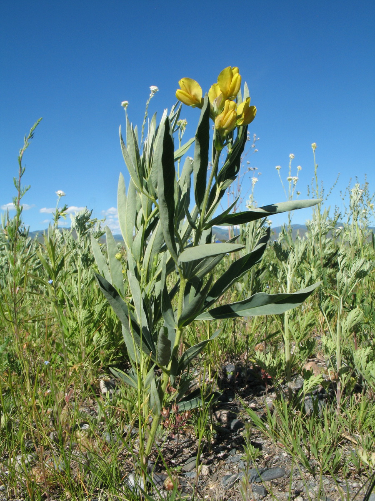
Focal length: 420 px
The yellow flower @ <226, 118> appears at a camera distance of 28.2cm.
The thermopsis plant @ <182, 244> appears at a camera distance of 31.8cm.
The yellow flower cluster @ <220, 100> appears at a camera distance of 29.0cm.
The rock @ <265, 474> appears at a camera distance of 33.1cm.
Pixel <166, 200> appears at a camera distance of 28.8cm.
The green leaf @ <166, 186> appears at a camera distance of 28.8cm.
